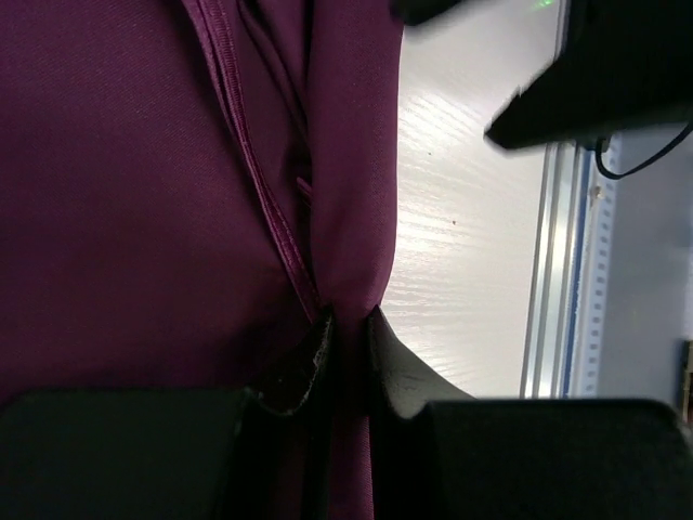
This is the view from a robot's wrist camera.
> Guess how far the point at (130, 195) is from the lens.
4.2 inches
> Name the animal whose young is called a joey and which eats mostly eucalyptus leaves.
koala
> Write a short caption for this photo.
Gripper pinching purple fabric
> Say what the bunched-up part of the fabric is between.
two black gripper fingers
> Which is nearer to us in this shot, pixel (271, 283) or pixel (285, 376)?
Pixel (285, 376)
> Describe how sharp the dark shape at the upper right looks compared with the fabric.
The dark shape at the upper right is blurrier than the fabric.
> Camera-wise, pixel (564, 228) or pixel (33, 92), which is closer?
Pixel (33, 92)
